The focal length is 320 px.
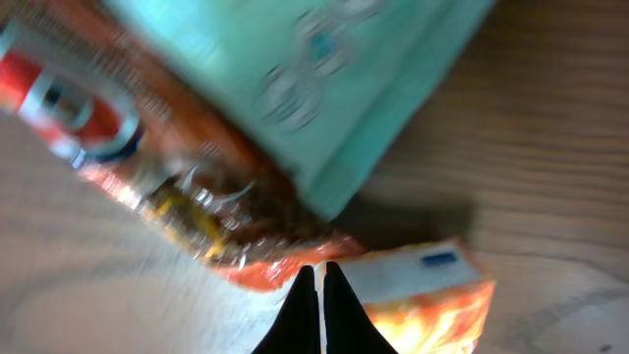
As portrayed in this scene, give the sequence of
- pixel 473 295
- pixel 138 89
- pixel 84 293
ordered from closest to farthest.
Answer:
pixel 138 89, pixel 473 295, pixel 84 293

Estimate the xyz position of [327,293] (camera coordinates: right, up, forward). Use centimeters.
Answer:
(0.4, -2.7, 7.4)

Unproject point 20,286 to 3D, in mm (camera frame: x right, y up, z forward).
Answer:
(-115, -44, 125)

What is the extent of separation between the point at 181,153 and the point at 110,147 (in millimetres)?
18

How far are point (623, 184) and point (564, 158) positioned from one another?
2.9 cm

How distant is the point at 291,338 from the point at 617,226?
0.15 meters

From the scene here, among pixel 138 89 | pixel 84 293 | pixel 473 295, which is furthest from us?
pixel 84 293

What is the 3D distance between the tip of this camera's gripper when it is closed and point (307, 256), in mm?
19

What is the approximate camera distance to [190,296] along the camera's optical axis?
5.15 inches

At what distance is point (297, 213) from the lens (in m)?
0.11

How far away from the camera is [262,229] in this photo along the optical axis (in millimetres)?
105

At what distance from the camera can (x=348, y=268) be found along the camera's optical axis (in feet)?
0.37

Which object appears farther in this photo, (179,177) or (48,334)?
(48,334)

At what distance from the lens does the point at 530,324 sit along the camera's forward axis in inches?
5.79

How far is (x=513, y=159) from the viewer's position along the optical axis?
4.52 inches

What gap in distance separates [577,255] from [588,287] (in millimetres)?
21

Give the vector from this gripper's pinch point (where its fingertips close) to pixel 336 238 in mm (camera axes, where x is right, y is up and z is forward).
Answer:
(9, 12, 22)

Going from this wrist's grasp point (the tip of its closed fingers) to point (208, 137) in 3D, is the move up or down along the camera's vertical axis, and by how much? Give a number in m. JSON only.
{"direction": "up", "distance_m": 0.047}

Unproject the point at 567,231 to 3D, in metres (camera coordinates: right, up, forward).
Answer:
(0.104, -0.023, 0.128)

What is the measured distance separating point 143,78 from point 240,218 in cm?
4.9

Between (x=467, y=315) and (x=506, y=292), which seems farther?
(x=506, y=292)

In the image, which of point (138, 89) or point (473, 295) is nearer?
point (138, 89)

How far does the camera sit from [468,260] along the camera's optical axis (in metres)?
0.12

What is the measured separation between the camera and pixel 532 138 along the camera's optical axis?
0.368ft

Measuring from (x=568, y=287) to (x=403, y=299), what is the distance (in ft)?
0.30

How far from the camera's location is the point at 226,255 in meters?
0.10

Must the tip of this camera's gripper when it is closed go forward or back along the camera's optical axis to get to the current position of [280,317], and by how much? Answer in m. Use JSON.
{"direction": "back", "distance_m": 0.030}
